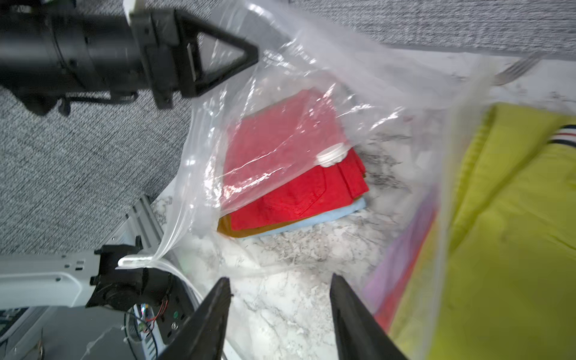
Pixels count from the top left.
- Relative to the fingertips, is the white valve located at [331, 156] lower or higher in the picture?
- Higher.
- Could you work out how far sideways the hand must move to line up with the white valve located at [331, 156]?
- Right by 6.0 cm.
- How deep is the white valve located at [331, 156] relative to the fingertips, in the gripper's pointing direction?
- About 16.4 cm.
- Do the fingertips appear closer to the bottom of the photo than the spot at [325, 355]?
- No.
